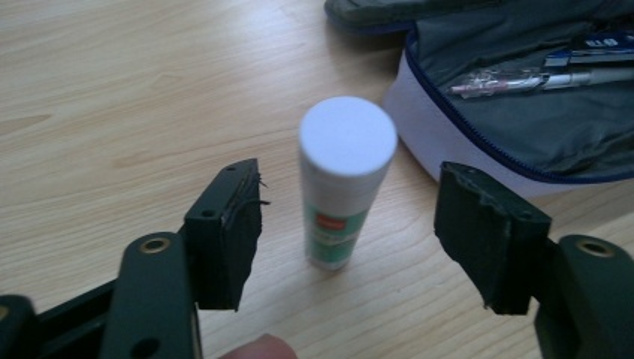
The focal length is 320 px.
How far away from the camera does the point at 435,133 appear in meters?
0.162

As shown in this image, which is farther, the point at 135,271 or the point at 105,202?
the point at 105,202

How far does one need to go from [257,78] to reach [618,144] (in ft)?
0.723

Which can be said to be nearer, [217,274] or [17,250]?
[217,274]

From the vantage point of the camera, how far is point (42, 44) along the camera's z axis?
0.235 m

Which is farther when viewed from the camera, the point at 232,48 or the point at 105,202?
the point at 232,48

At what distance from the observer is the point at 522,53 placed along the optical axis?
22.5 centimetres

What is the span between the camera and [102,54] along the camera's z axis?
0.232 meters

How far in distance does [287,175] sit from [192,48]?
0.427 ft

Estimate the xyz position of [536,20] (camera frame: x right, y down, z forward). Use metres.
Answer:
(0.151, -0.108, 0.219)

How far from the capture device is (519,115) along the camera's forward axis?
0.198 metres

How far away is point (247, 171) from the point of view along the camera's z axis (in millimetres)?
93

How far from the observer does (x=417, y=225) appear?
173mm

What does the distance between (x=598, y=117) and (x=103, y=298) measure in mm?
260

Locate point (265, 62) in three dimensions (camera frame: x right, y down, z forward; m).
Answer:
(-0.036, -0.084, 0.231)

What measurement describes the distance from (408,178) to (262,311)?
0.349 feet

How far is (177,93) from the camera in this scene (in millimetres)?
215
